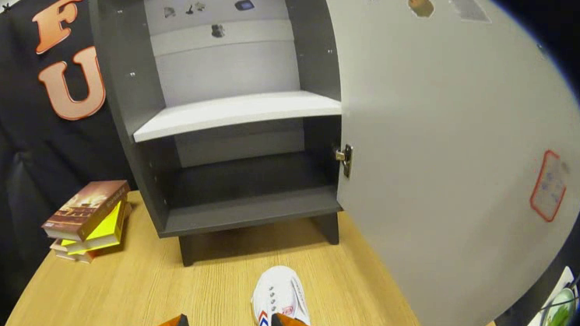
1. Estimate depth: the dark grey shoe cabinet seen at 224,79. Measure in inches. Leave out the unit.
22.6
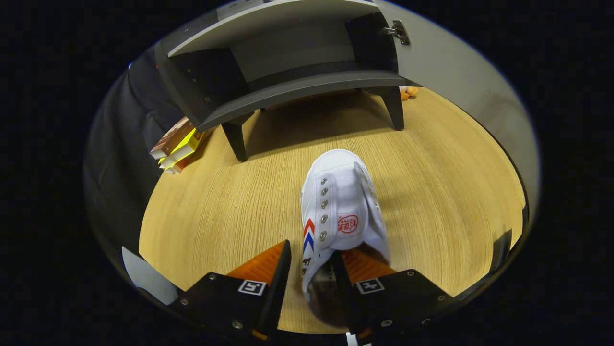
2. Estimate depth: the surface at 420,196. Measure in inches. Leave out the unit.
6.6
